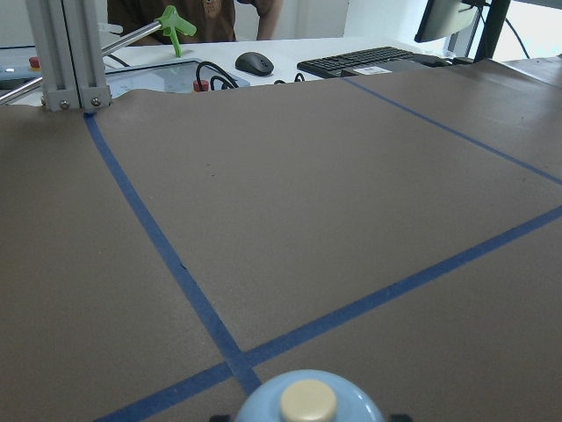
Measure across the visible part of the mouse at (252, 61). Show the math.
Actual span ≈ 8.7 cm
Edge pixels: (238, 57), (272, 69)
Span in pixels = √((272 - 238)² + (69 - 57)²) = 36 px
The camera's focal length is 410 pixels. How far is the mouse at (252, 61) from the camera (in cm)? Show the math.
Depth = focal length × actual span / span in pixels = 410 × 8.7 / 36 = 99.1 cm
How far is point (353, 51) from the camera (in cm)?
126.1
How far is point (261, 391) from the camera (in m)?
0.169
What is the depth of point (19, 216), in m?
0.297
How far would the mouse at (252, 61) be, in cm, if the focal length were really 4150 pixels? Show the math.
Depth = focal length × actual span / span in pixels = 4150 × 8.7 / 36 = 1002.9 cm
